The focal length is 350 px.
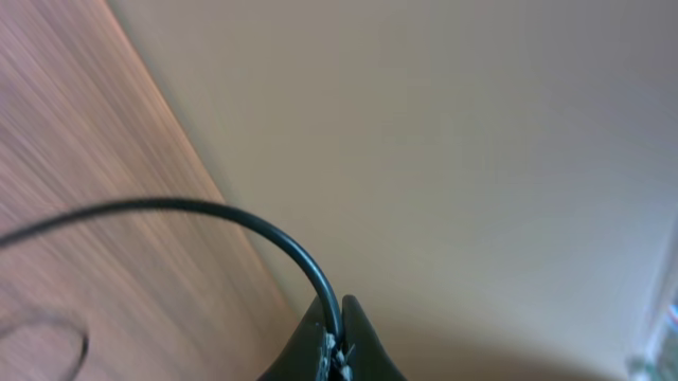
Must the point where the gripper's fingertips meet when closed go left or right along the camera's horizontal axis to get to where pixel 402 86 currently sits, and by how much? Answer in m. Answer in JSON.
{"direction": "right", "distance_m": 0.087}

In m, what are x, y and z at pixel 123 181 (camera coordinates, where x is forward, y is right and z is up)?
(0.477, -0.303, 0.014)

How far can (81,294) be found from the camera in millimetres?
404

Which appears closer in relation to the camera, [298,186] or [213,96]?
[213,96]

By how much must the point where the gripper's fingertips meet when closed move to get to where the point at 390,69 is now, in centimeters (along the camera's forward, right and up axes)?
(37.0, 7.0, 20.0)

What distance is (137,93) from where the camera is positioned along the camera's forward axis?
0.517m

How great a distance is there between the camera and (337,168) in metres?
0.581

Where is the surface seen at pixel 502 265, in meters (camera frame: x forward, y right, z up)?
(0.634, 0.302, -0.136)

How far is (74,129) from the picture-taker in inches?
16.74

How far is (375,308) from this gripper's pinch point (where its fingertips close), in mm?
731

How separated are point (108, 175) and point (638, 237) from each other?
0.799m

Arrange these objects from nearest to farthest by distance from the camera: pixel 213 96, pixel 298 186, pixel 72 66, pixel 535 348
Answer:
pixel 72 66
pixel 213 96
pixel 298 186
pixel 535 348

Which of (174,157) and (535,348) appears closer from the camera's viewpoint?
(174,157)

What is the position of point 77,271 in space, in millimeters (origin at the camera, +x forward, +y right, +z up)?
(404, -312, -95)

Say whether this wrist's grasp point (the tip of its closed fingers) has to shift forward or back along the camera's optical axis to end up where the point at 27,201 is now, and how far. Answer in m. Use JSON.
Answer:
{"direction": "forward", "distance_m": 0.273}

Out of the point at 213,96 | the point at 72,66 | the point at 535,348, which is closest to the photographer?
the point at 72,66

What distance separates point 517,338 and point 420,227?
14.86 inches

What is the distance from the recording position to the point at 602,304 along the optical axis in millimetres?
644

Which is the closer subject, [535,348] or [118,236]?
[118,236]

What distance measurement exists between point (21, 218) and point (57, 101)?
147 mm

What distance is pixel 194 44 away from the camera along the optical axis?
0.505m

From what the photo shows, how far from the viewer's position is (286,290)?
80.4 cm

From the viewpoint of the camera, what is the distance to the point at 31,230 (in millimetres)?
368

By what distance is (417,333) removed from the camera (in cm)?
80.7

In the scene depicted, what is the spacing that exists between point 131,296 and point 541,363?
33.40 inches

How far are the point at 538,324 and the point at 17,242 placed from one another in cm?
85.9

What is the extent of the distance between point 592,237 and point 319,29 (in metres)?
0.542
